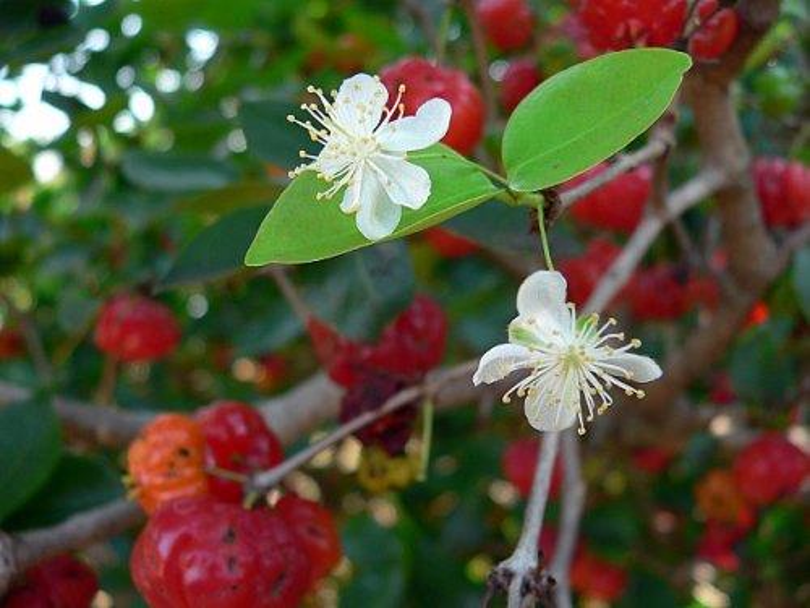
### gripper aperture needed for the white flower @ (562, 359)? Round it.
The white flower @ (562, 359) has a width of 2 cm.

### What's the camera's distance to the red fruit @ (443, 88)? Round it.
The depth of the red fruit @ (443, 88) is 30 cm.

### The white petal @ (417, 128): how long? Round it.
Based on the photo, the length of the white petal @ (417, 128) is estimated at 1 cm.

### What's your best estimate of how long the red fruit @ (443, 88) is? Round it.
From one end to the other, the red fruit @ (443, 88) is roughly 2 cm.

